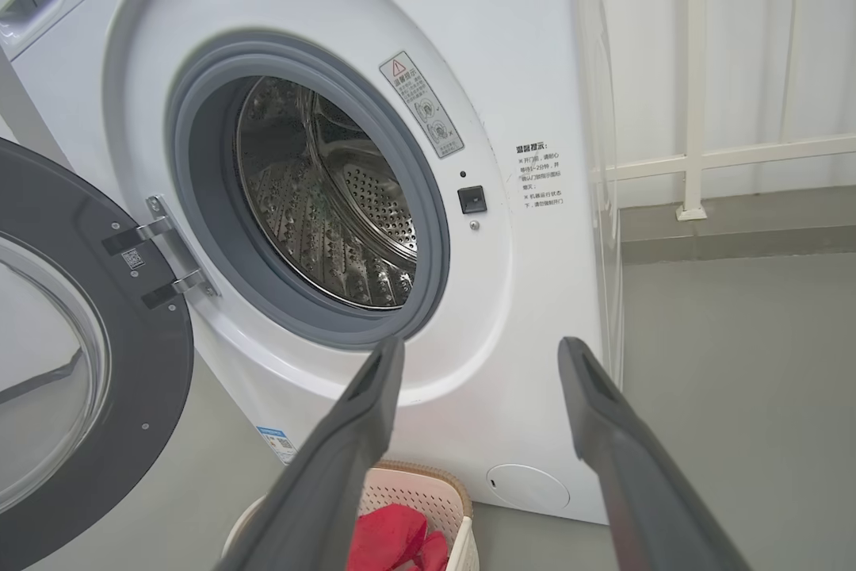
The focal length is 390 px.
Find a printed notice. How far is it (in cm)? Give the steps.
Location: (400, 72)
Edges: (391, 58), (455, 152)
Apparent size = √((455 − 391)² + (152 − 58)²) = 114 px
Real size ≈ 8.0 cm
Depth = focal length × real size ÷ apparent size = 390 × 8.0 ÷ 114 = 27.4 cm
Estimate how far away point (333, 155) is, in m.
0.672
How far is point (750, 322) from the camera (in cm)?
73.9
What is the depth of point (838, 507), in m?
0.435
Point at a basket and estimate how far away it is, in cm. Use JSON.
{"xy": [425, 488], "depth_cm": 46.8}
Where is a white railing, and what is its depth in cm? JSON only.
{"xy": [689, 163], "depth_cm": 92.2}
